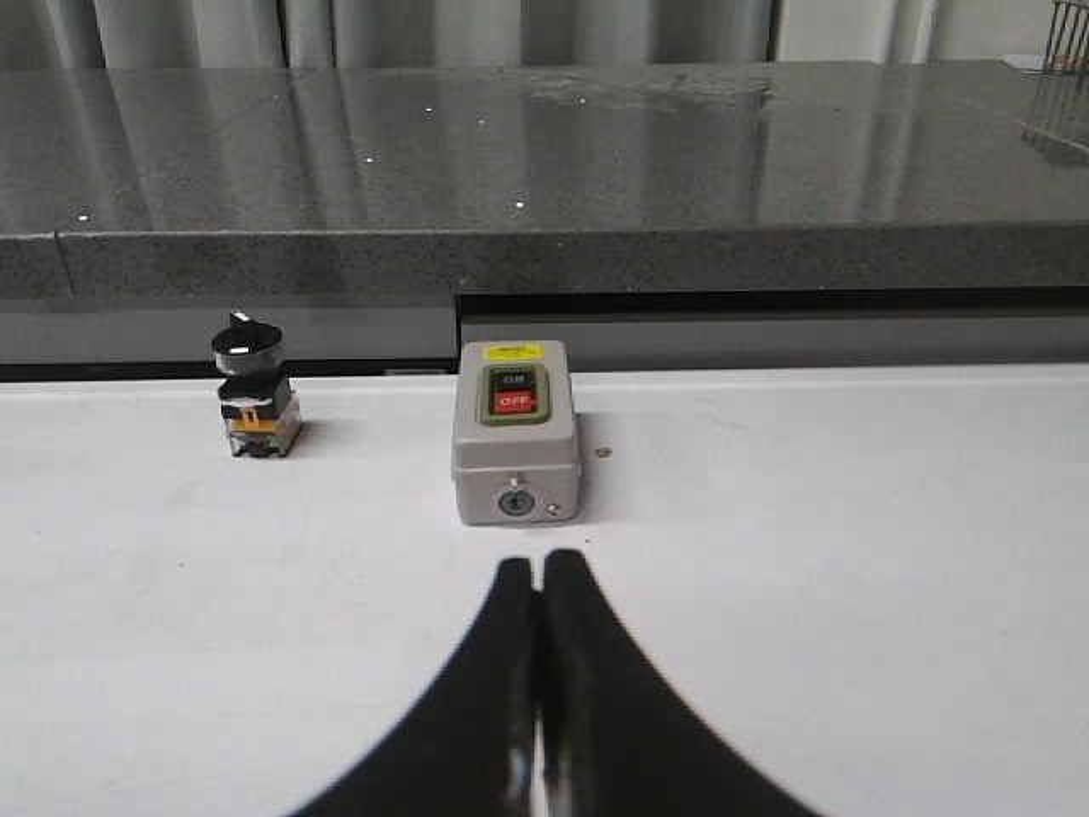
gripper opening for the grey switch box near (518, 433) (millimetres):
56
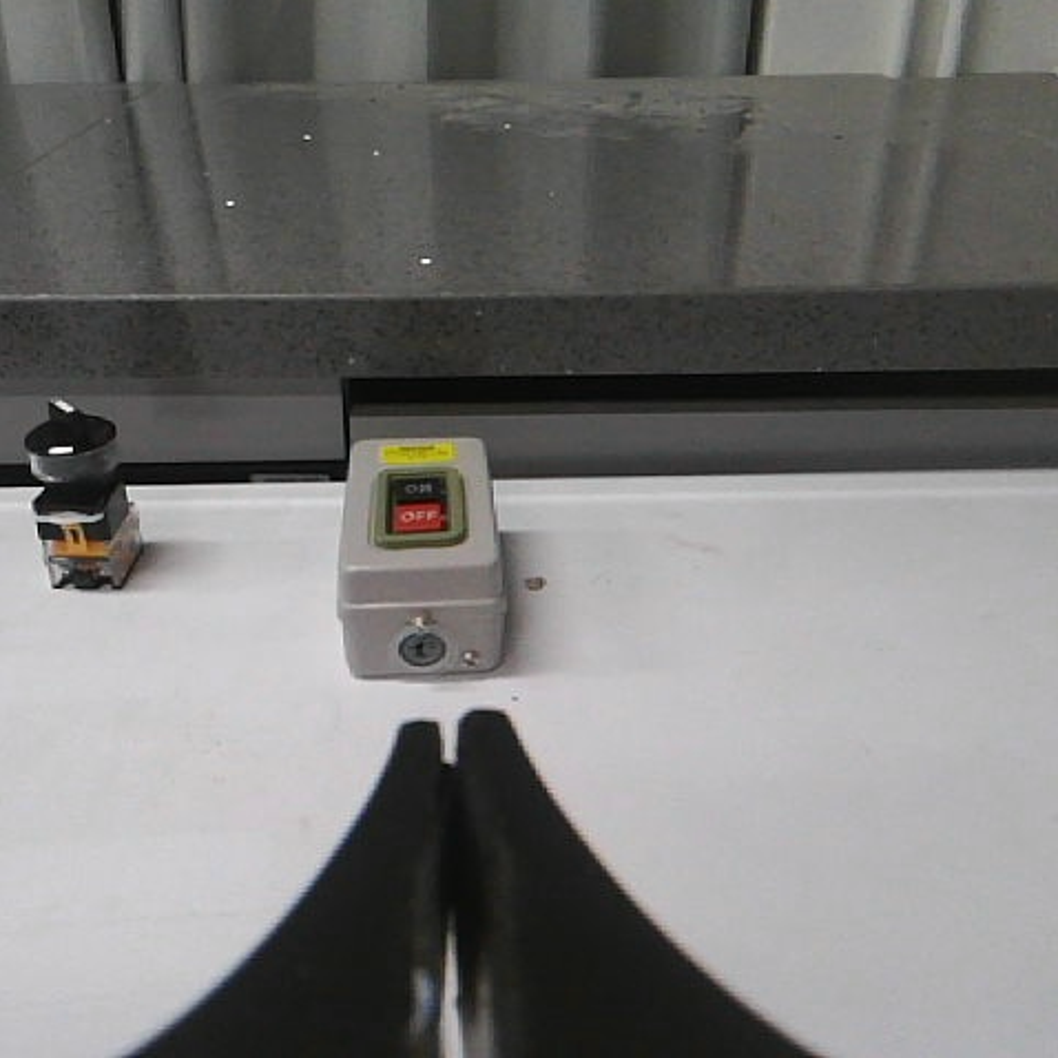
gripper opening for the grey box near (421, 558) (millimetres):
57
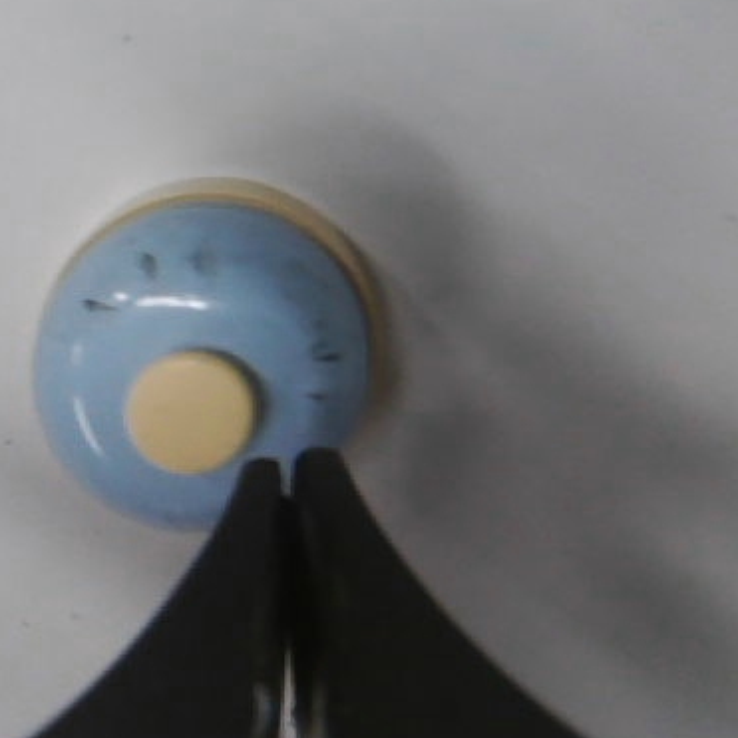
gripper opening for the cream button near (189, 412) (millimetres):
20
